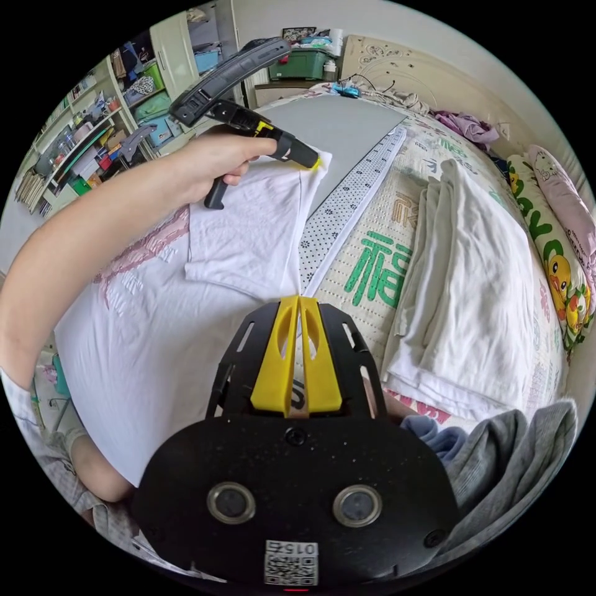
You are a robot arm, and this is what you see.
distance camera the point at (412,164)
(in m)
Maybe 0.323 meters.
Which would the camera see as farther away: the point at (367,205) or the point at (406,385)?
The point at (367,205), by depth.
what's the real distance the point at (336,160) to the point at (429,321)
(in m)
It comes to 0.362 meters.
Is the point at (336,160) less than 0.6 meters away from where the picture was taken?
yes
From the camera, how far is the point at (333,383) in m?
Approximately 0.065 meters.
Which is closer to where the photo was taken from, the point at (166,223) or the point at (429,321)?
the point at (429,321)
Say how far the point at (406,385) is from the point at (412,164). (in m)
About 0.523 meters apart.
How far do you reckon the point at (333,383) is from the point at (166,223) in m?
About 0.366 meters.
